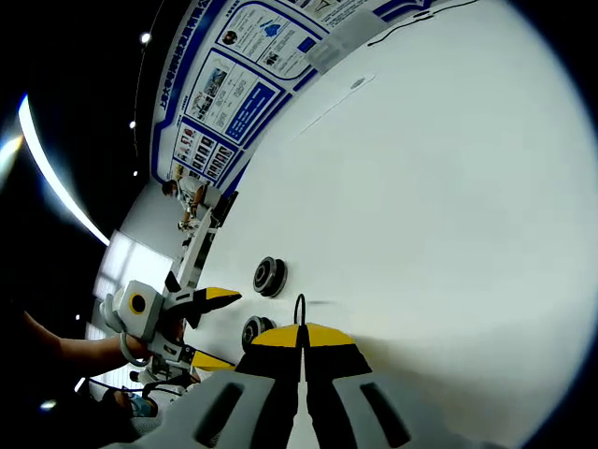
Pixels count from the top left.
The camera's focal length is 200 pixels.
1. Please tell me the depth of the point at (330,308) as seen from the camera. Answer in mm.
137 millimeters
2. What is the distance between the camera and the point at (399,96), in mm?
184 millimeters
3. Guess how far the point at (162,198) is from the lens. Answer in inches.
146.1 inches
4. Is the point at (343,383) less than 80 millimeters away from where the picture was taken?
Yes
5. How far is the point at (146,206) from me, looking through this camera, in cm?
347.6 centimeters
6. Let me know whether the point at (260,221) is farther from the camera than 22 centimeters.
Yes
